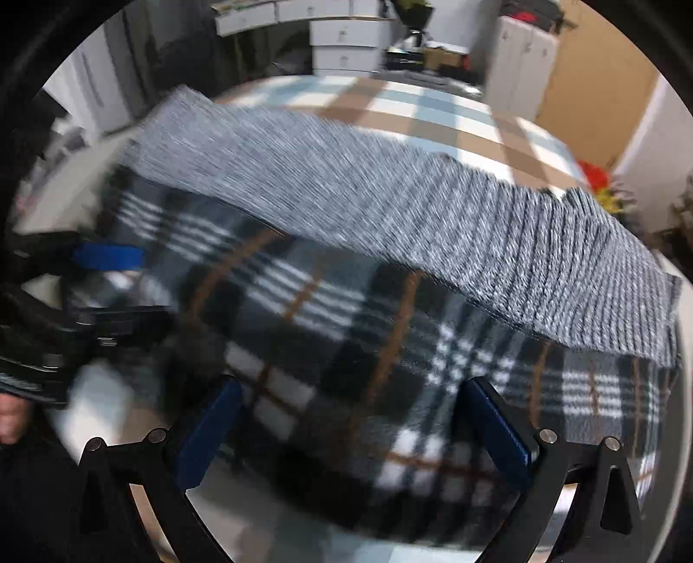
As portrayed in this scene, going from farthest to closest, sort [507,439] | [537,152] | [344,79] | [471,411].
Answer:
[344,79] > [537,152] > [471,411] > [507,439]

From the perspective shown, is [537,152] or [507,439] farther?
[537,152]

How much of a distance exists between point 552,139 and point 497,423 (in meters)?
0.582

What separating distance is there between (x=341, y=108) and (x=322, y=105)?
3.6 centimetres

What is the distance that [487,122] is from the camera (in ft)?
1.103

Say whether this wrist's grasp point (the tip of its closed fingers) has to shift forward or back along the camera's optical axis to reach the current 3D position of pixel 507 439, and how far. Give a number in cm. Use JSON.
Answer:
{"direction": "back", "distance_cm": 5.8}

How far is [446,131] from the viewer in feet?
0.986

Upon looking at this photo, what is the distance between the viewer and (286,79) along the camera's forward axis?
1.368 ft

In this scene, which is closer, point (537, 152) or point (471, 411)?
point (471, 411)

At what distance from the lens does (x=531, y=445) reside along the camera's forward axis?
0.060 m

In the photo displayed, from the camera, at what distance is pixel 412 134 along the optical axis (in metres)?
0.286

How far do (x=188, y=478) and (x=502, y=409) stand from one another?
0.365ft

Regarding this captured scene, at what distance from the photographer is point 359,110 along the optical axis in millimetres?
320

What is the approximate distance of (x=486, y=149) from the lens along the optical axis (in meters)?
0.289

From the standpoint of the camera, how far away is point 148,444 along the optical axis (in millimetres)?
54

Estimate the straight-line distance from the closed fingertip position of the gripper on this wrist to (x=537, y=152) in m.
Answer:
0.450

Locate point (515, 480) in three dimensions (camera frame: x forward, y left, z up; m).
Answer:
(0.059, -0.053, -0.059)

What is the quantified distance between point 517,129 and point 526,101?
97.6 centimetres

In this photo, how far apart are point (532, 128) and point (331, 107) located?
397mm

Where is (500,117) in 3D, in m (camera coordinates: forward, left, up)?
(0.362, -0.281, 0.347)

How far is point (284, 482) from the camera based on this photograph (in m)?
0.091

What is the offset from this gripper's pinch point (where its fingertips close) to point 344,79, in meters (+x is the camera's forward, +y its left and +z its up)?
(0.275, 0.019, 0.482)

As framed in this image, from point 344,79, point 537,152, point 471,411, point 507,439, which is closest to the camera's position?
point 507,439

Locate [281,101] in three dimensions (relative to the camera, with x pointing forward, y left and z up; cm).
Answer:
(34.6, 12.2, 33.4)

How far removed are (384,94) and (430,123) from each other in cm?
13.0
